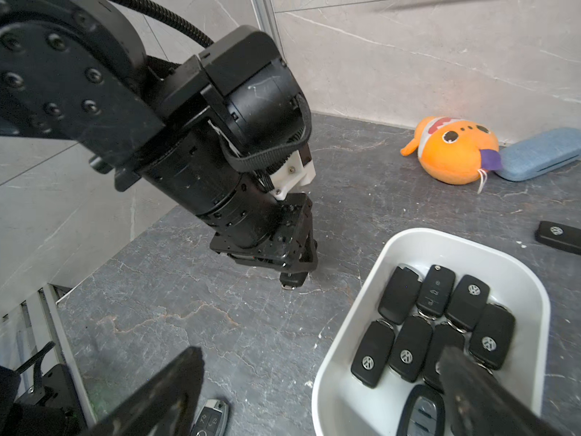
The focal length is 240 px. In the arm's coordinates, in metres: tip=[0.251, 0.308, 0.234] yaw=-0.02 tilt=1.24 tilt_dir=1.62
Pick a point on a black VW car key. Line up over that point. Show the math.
Black VW car key: at (491, 336)
Where the gripper would land: (367, 431)
Gap right in the picture ≈ 0.145 m
Gap up in the picture ≈ 0.072 m
Picture right, in the arm's axes = (cos(yaw), sin(yaw)) = (cos(-0.02), sin(-0.02)) = (1.000, -0.020)
Picture up, in the arm's axes = (-sin(yaw), cos(yaw)) = (0.020, 1.000)
Move = gap right × picture right + gap up × picture up = 0.145 × (1.000, -0.020) + 0.072 × (0.020, 1.000) = (0.146, 0.069) m
New position = tip + move = (0.251, 0.308) + (0.146, 0.069) = (0.397, 0.377) m
Distance to move = √(0.146² + 0.069²) = 0.161 m
Already lined up (within 0.02 m)? 0.161 ≥ 0.02, so no
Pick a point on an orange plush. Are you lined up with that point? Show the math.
Orange plush: at (455, 144)
Where the gripper would land: (367, 431)
Gap right in the picture ≈ 0.176 m
Gap up in the picture ≈ 0.312 m
Picture right, in the arm's axes = (cos(yaw), sin(yaw)) = (cos(-0.02), sin(-0.02)) = (1.000, -0.020)
Picture up, in the arm's axes = (-sin(yaw), cos(yaw)) = (0.020, 1.000)
Move = gap right × picture right + gap up × picture up = 0.176 × (1.000, -0.020) + 0.312 × (0.020, 1.000) = (0.182, 0.308) m
New position = tip + move = (0.251, 0.308) + (0.182, 0.308) = (0.433, 0.616) m
Distance to move = √(0.182² + 0.308²) = 0.358 m
Lined up (within 0.02 m)? 0.358 ≥ 0.02, so no
